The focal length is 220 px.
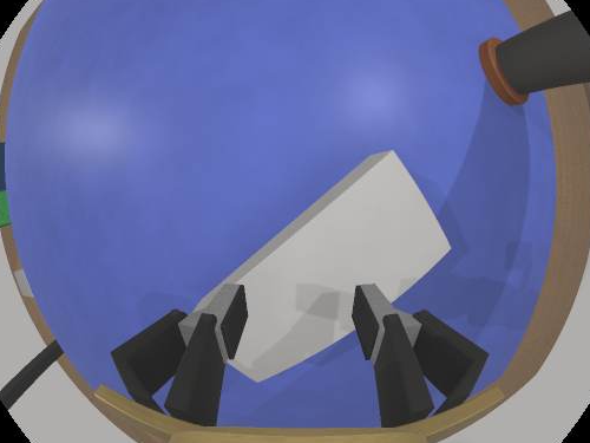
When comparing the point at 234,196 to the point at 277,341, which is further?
the point at 234,196

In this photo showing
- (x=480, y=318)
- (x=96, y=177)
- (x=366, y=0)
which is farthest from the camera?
(x=480, y=318)

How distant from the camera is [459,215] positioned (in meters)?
0.171

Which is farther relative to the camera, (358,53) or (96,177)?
(96,177)

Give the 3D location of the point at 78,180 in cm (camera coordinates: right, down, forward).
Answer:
(-26.3, -4.9, 16.3)

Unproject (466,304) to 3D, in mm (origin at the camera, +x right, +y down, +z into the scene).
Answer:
(213, 103, 194)

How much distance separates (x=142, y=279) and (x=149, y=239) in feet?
0.170

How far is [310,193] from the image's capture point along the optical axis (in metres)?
0.168

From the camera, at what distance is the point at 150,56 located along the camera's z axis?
13.7 centimetres

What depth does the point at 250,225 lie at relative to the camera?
17.3 cm

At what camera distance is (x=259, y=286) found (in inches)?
5.34

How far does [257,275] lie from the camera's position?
0.440ft

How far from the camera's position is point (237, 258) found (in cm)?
18.0

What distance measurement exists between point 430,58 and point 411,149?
0.105 metres

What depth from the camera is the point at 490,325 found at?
0.206 metres

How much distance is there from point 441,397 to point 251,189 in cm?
48.6

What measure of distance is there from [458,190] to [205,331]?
0.225 metres

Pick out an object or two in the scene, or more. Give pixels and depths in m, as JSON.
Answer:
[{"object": "box", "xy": [330, 264], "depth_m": 0.132}]
